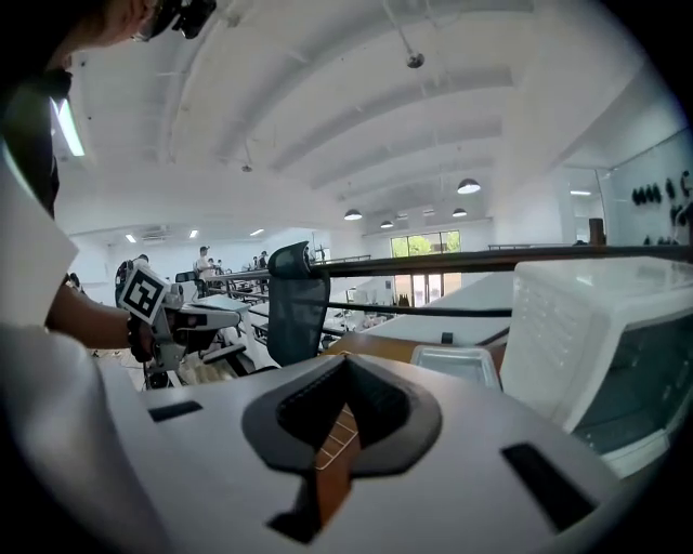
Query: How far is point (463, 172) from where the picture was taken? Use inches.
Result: About 152.7 in.
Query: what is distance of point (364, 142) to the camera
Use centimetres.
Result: 318.7 cm.
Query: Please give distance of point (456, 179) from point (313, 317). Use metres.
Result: I get 6.140 m.
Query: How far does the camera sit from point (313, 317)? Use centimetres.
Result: Approximately 66.1 cm.
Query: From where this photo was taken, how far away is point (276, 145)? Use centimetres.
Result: 287.9 cm or so.
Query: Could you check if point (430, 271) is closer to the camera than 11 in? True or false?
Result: False
